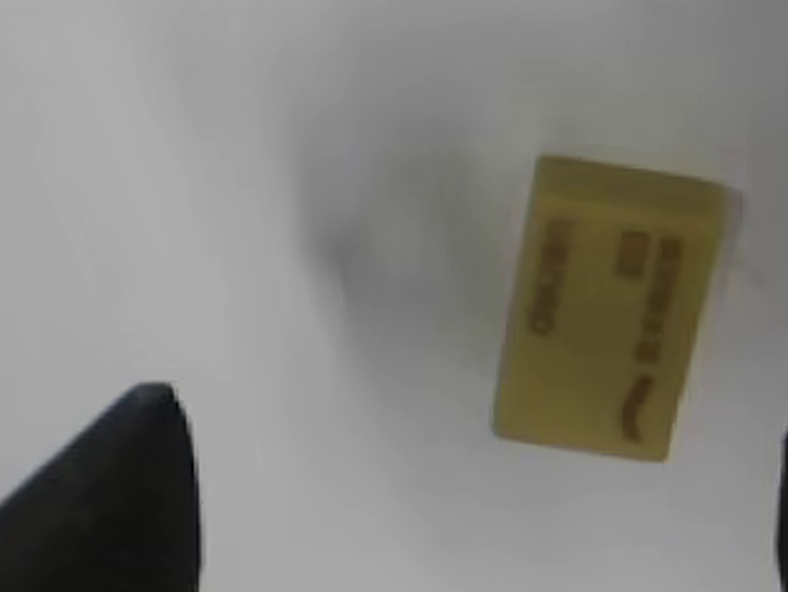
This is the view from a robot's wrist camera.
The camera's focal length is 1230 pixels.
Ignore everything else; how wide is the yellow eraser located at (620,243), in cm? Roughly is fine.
2 centimetres

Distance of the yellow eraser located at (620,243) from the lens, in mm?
130 millimetres

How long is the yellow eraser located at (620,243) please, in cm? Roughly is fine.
3 centimetres

